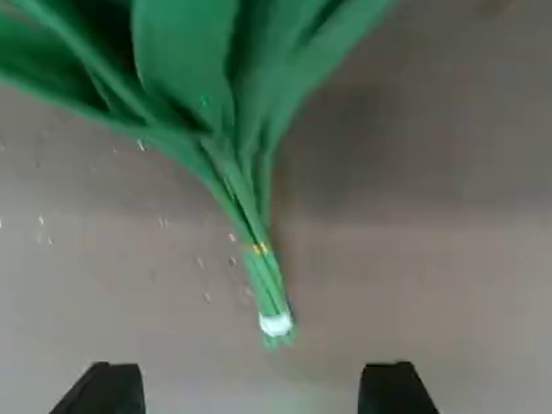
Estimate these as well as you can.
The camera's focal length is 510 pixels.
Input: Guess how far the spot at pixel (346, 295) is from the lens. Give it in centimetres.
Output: 28
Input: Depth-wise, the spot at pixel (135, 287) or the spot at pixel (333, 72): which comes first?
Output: spot at pixel (333, 72)
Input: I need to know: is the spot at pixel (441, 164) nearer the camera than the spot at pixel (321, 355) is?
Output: yes
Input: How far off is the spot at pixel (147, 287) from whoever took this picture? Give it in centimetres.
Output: 29
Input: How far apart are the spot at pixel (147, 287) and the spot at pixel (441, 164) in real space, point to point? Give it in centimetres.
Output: 17
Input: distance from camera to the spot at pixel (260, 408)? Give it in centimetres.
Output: 39
